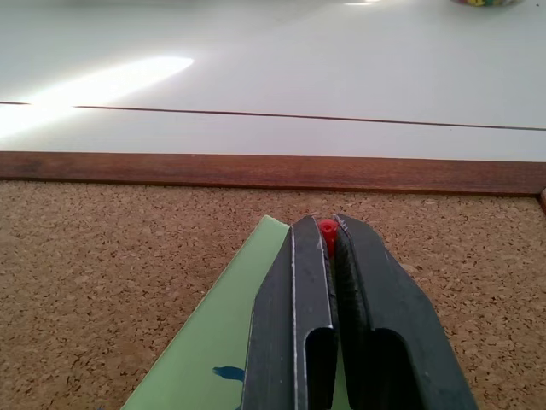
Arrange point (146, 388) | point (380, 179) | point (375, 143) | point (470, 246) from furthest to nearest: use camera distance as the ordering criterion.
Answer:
point (375, 143) → point (380, 179) → point (470, 246) → point (146, 388)

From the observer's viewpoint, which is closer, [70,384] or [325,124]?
[70,384]

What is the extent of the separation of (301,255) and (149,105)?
162mm

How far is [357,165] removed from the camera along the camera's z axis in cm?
14.3

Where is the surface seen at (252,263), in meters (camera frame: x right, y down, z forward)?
(-0.006, 0.021, 0.117)

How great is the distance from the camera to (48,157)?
160mm

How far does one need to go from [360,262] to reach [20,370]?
106 millimetres

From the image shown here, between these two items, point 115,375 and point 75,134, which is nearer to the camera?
point 115,375

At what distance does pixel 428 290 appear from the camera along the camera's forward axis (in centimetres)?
10.8

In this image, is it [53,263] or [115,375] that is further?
[53,263]

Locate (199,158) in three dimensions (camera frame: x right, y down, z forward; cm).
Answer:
(-3.2, -2.0, 15.3)

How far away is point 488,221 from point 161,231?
123 millimetres

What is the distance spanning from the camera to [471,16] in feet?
0.809

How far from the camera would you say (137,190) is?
145mm

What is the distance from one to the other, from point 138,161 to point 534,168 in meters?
0.168

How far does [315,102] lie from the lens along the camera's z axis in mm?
189

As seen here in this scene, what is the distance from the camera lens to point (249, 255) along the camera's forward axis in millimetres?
120

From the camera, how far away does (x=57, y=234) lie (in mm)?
132

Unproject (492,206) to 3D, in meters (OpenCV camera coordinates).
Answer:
(0.086, 0.001, 0.127)

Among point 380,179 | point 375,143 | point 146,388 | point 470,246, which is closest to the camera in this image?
point 146,388

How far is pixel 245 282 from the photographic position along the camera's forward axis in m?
0.113

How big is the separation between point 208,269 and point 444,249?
0.272ft

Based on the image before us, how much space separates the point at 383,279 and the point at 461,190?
87 mm
